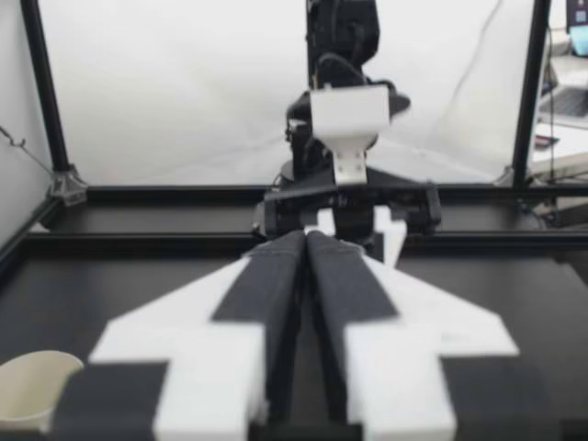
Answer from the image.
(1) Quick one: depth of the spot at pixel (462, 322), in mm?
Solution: Close to 69 mm.
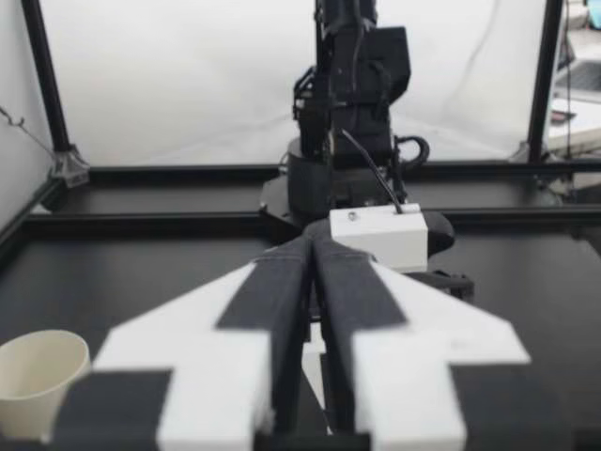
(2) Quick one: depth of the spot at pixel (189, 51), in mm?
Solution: Close to 868 mm.
